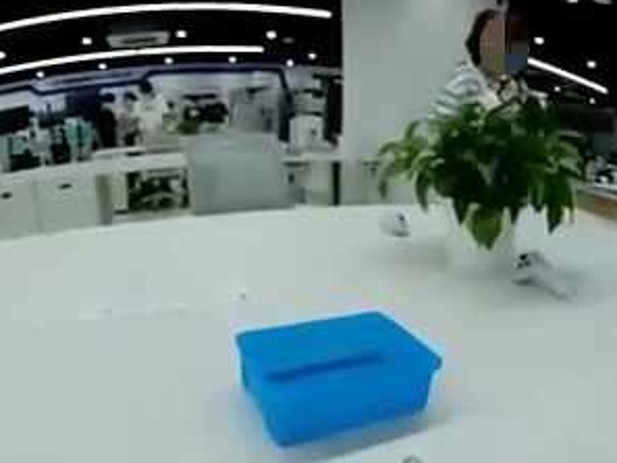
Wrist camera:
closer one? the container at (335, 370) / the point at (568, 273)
the container at (335, 370)
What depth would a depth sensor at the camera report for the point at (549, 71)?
4933 mm
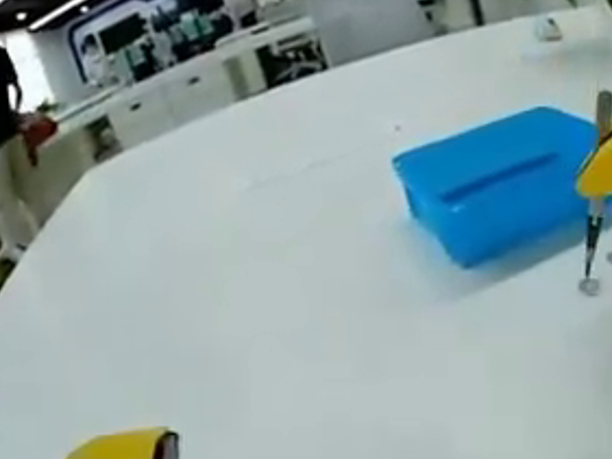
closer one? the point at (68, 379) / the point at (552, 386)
the point at (552, 386)
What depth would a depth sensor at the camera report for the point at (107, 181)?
917 mm
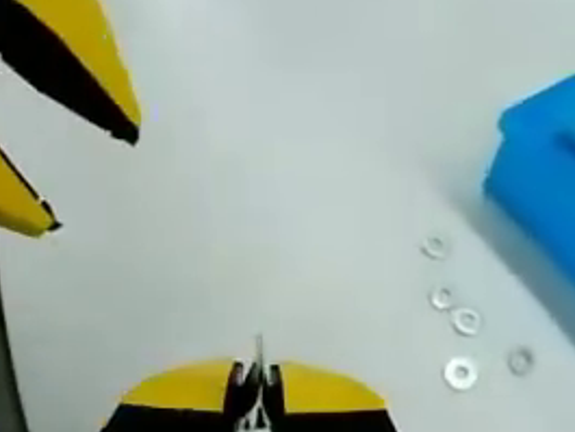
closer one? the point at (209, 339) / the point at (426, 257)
the point at (209, 339)
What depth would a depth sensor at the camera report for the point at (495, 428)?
177 mm
